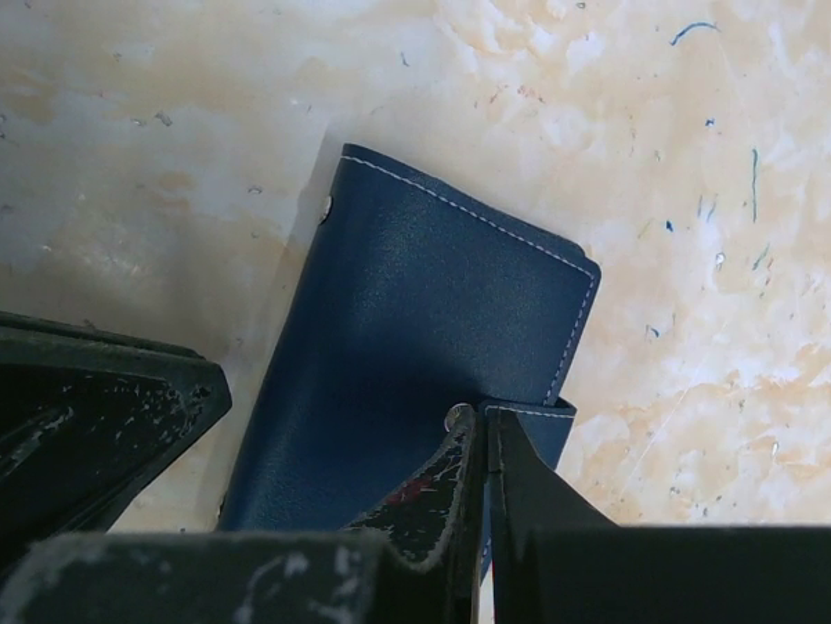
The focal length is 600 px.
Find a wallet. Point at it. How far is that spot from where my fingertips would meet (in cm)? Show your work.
Where the fingertips would meet: at (490, 418), depth ≈ 14.9 cm
Wallet: at (447, 294), depth ≈ 15.0 cm
Forward = object depth − fingertip depth = 15.0 − 14.9 = 0.1 cm
Right of the fingertips ≈ -1.1 cm
Down from the fingertips ≈ -3.1 cm
Straight-line distance = √(forward² + right² + down²) = √(0.1² + (-1.1)² + (-3.1)²) = 3.3 cm
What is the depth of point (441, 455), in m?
0.109
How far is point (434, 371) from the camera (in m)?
0.153
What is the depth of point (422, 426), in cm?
15.5
